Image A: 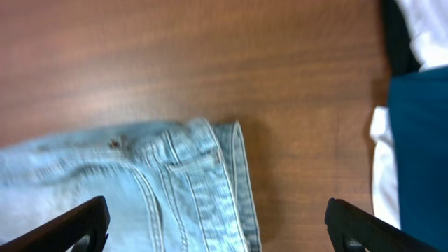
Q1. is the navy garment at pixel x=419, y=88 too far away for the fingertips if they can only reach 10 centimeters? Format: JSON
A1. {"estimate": true}

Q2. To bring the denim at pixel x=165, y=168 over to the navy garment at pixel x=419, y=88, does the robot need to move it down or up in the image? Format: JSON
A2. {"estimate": "up"}

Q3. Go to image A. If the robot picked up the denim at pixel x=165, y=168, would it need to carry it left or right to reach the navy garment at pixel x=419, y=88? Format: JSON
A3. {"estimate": "right"}

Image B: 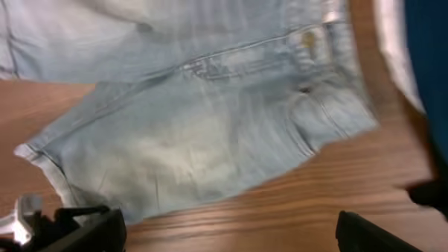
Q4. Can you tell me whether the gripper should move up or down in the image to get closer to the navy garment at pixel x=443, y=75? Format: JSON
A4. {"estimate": "up"}

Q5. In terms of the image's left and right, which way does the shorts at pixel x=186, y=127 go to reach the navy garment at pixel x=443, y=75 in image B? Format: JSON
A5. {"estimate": "right"}

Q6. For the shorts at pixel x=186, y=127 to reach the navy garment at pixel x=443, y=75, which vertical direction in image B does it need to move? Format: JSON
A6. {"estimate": "up"}

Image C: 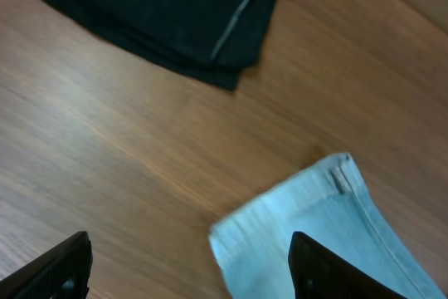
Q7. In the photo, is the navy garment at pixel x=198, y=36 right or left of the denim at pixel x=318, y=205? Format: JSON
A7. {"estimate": "left"}

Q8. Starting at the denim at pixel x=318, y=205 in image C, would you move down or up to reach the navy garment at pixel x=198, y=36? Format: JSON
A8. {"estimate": "up"}

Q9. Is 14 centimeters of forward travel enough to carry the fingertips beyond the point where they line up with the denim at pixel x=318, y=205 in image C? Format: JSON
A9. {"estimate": false}

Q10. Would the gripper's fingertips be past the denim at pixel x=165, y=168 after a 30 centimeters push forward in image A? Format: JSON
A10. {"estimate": true}

